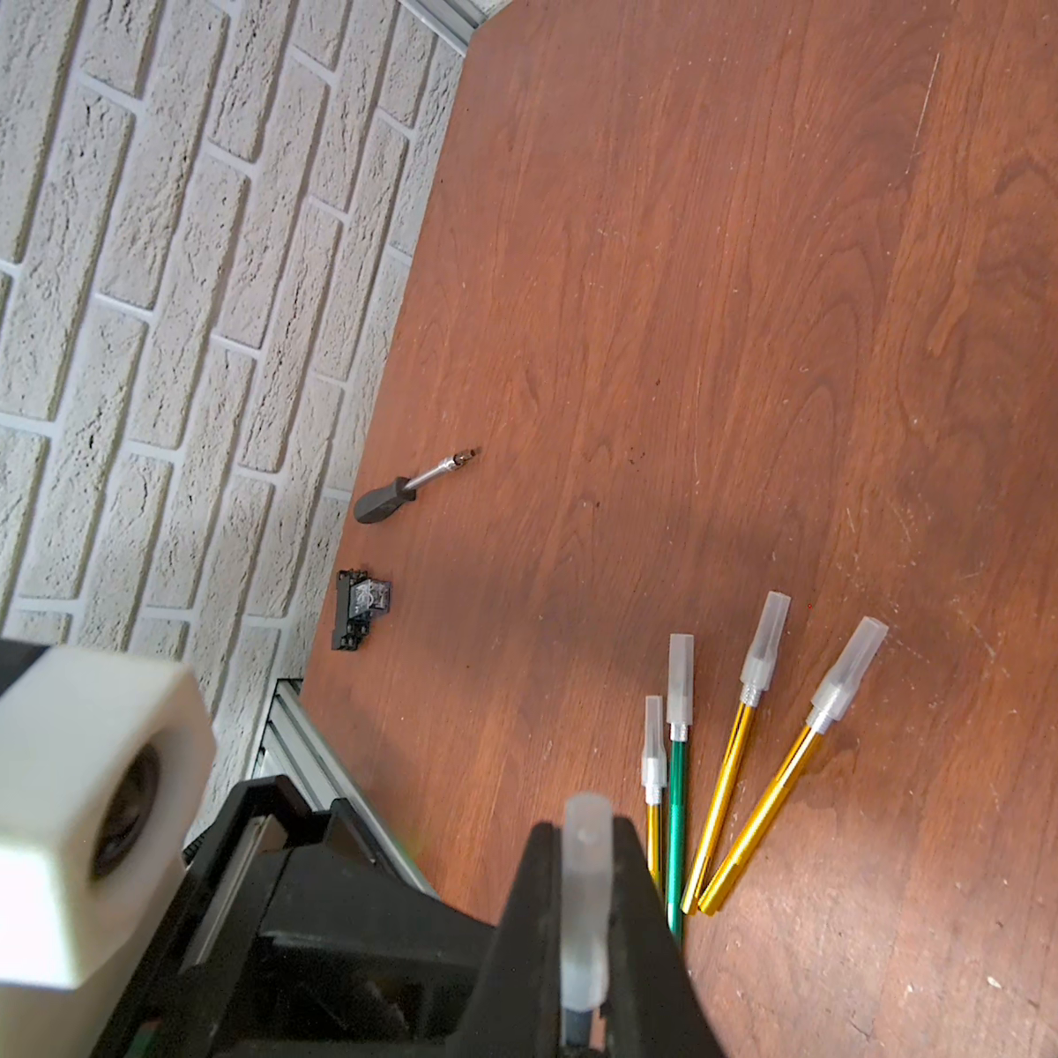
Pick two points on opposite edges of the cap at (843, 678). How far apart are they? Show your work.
True size ≈ 4.8 cm
Edge pixels: (814, 729), (878, 621)
Size in pixels = √((878 − 814)² + (729 − 621)²) = 126 px
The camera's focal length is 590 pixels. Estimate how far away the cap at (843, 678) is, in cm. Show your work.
Distance = focal length × true size ÷ size in pixels = 590 × 4.8 ÷ 126 = 22.5 cm
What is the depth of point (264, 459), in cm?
62.7
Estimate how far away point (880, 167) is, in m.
0.272
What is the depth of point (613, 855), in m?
0.090
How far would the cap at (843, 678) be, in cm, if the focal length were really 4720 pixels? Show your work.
Distance = focal length × true size ÷ size in pixels = 4720 × 4.8 ÷ 126 = 179.8 cm
